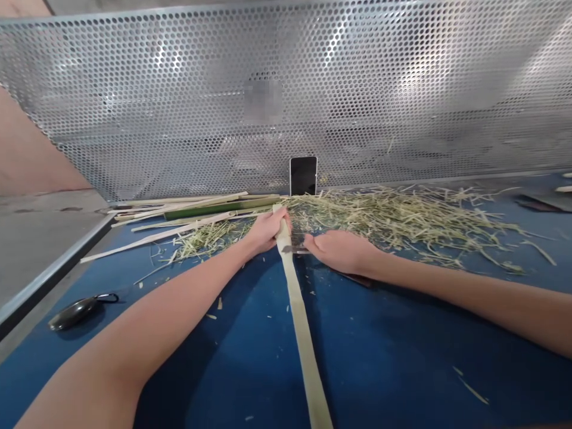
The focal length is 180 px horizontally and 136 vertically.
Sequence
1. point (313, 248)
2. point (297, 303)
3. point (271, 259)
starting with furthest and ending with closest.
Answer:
1. point (271, 259)
2. point (313, 248)
3. point (297, 303)

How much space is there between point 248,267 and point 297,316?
136 mm

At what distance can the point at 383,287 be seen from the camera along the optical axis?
331mm

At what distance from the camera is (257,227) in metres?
0.360

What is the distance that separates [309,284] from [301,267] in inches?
1.78

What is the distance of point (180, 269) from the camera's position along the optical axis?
1.097ft

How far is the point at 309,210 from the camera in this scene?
0.550 meters

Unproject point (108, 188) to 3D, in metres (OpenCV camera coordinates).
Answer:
(-0.572, -0.114, 0.497)

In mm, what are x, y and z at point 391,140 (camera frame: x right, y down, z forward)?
(420, -399, 853)

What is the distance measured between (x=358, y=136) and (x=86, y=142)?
0.922 metres

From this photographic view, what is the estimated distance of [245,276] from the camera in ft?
1.082

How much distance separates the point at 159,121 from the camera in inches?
19.76

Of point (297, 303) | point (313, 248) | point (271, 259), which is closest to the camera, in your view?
point (297, 303)

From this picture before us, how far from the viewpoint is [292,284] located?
29.5 centimetres

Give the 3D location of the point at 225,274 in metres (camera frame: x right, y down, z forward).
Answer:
(-0.100, 0.134, 0.293)

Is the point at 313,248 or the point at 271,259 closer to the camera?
the point at 313,248

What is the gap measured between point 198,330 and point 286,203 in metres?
0.436

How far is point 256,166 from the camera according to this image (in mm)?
724

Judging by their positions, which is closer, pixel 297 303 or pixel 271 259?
pixel 297 303

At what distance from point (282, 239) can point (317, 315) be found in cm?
16.4

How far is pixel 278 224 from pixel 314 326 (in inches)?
8.76

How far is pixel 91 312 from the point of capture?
23.3 cm
